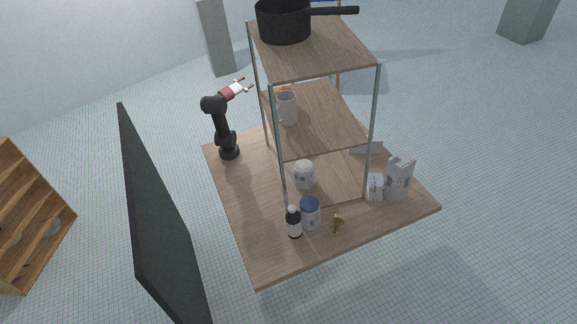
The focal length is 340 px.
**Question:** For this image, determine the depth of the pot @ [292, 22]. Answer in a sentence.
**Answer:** It's about 989 mm away.

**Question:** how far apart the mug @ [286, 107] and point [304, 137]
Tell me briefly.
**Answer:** Approximately 121 mm.

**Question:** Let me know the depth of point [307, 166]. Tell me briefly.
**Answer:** Depth: 1332 mm.

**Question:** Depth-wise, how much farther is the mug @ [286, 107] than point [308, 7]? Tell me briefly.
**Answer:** About 165 mm further away.

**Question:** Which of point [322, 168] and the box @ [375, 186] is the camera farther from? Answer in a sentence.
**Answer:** It's point [322, 168].

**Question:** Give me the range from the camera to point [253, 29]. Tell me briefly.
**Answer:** Roughly 1138 mm from the viewpoint.

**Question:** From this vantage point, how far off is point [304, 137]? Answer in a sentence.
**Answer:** Its depth is about 1170 mm.

